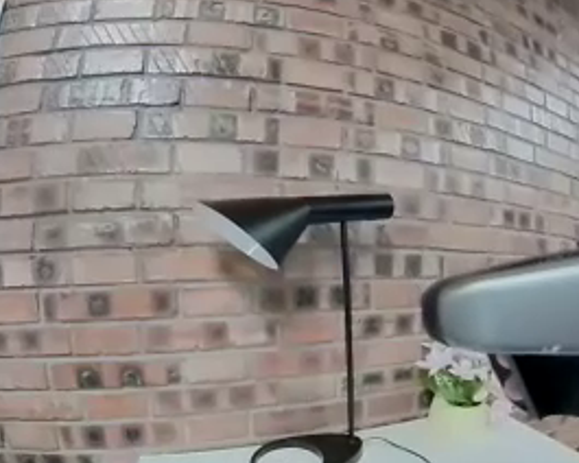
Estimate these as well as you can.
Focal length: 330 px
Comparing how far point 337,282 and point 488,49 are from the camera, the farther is point 488,49.
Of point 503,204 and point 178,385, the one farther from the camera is point 503,204.
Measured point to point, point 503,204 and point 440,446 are 579 mm apart.
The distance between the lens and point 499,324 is 92 mm.
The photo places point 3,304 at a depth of 464 mm.
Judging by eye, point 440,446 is 502 mm from the camera.
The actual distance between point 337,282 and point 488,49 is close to 739 mm.
